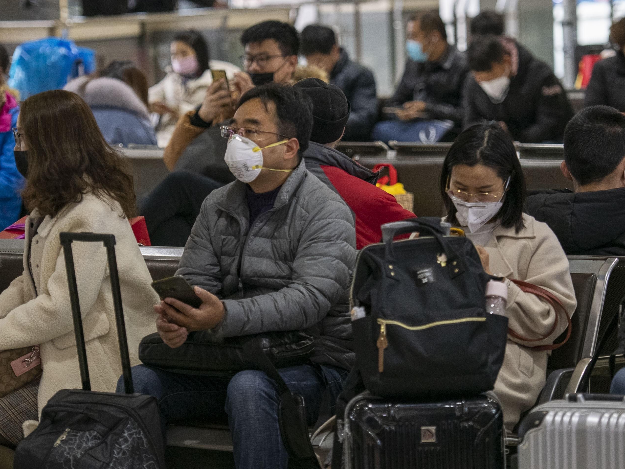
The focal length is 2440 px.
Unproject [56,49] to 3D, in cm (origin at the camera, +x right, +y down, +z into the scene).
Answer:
(-153, -110, 1461)

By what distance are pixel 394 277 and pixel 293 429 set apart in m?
0.89

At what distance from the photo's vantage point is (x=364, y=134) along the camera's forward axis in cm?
1688

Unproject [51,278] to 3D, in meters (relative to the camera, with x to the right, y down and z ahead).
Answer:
(-0.80, 0.13, 7.50)

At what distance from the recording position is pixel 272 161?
7.46m

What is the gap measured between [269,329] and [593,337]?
94cm

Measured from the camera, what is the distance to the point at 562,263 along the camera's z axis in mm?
6917

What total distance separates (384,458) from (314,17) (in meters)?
20.6

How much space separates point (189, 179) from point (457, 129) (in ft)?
21.3

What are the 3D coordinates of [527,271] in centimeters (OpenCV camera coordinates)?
(61, 11, 694)

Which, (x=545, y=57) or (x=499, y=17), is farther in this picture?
(x=545, y=57)

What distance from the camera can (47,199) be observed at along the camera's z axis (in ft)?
25.1

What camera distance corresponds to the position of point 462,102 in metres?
15.8

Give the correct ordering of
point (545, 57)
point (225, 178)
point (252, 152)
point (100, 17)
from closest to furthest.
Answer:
point (252, 152)
point (225, 178)
point (100, 17)
point (545, 57)

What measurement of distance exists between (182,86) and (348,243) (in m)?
11.3

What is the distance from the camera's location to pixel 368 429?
19.9 feet

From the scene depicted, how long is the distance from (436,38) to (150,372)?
10.4m

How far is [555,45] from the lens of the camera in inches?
1082

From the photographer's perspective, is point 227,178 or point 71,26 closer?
point 227,178

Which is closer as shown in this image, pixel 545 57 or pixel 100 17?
pixel 100 17

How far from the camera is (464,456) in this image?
606 cm

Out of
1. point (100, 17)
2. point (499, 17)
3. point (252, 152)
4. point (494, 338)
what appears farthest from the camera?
point (100, 17)

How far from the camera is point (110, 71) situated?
16348 millimetres
